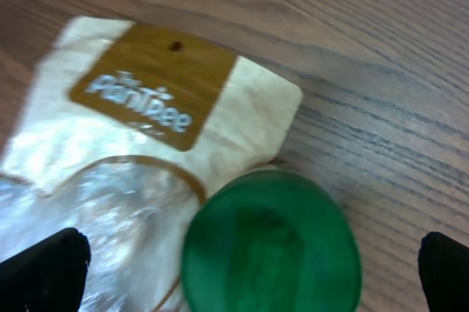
If both were the same real size, which would look smaller in the photo: the packet at pixel column 156, row 113 or the green cap at pixel column 271, row 255? -> the packet
With y measured downward from the top of the image, whose center has the lower y number, the green cap at pixel column 271, row 255 or the packet at pixel column 156, row 113? -> the packet
Suppose something hits the packet at pixel column 156, row 113 on the side next to the green cap at pixel column 271, row 255. Does the packet at pixel column 156, row 113 move right or left in the image? -> left
Quick one: tapping the packet at pixel column 156, row 113 to move it nearer the green cap at pixel column 271, row 255. right or left side, as seen in the image? -> left
If you ran a tape measure from the lens to each object, which of the green cap at pixel column 271, row 255 or the packet at pixel column 156, row 113 would give the larger reading? -> the packet
